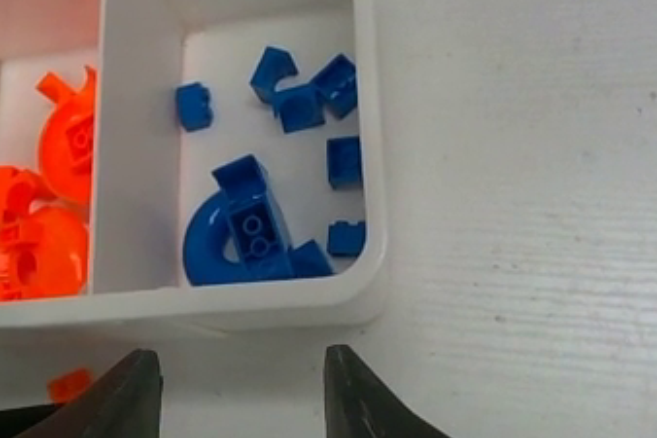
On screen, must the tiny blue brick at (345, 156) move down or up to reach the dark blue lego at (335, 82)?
up
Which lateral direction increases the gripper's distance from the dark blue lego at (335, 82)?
left
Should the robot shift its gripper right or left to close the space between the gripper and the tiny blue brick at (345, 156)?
right
